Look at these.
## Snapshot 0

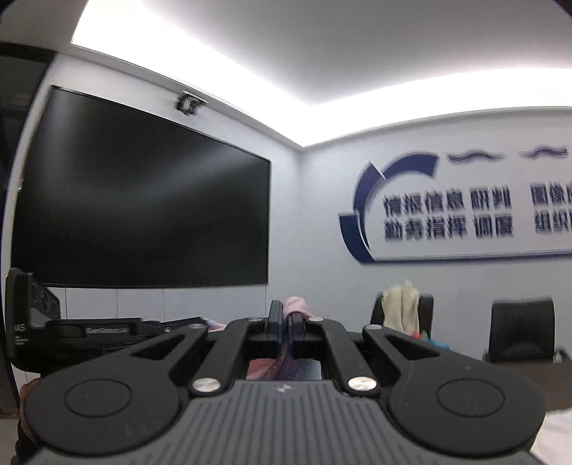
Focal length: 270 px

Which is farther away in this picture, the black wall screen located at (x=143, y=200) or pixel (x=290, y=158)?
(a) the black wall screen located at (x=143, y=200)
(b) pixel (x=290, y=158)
(b)
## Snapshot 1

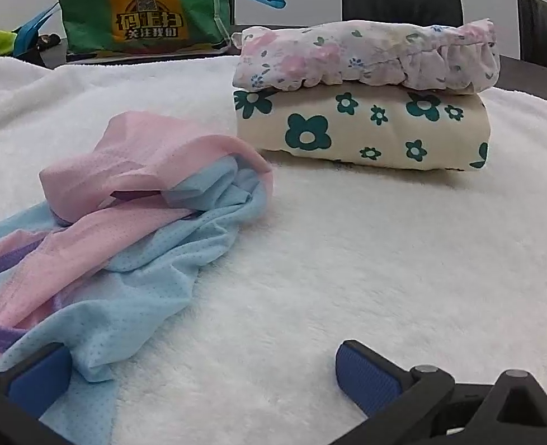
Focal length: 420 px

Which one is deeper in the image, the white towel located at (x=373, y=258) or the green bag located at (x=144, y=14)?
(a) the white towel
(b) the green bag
(b)
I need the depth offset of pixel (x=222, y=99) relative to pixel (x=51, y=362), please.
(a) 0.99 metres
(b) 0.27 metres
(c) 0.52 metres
(b)
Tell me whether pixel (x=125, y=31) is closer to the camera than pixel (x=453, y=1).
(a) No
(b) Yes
(b)
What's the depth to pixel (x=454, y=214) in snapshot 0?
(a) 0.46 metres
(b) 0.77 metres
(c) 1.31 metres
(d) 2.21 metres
(d)
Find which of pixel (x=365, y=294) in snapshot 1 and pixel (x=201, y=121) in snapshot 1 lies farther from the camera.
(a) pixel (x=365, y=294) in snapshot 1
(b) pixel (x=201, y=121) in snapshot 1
(b)
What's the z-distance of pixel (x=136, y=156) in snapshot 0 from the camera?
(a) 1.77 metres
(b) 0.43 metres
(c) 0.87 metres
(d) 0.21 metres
(a)
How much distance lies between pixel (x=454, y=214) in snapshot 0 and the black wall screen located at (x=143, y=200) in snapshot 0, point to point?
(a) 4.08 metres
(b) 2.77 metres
(b)
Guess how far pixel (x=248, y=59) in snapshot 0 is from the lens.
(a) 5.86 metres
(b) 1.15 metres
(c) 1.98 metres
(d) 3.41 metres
(c)
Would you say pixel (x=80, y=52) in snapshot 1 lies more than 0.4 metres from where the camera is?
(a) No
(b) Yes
(b)
